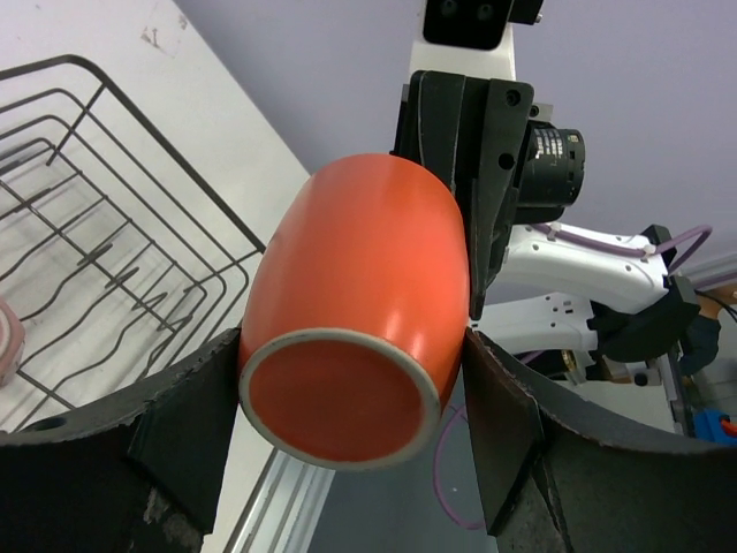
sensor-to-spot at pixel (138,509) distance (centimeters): 8.2
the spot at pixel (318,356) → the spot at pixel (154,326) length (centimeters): 40.1
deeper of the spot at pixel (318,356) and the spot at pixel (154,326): spot at pixel (154,326)
